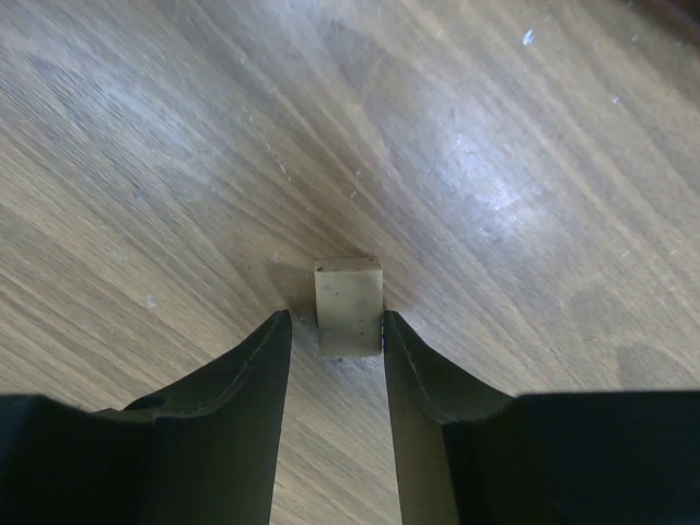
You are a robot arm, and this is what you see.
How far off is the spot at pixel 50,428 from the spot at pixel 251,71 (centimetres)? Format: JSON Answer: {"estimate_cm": 11}
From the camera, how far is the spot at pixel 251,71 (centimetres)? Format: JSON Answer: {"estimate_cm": 13}
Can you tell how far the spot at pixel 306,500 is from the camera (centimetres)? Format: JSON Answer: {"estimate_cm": 19}
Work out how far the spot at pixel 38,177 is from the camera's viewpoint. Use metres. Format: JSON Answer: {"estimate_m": 0.13}
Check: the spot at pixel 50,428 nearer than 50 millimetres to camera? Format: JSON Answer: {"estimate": true}
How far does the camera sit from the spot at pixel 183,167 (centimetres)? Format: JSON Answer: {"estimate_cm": 13}
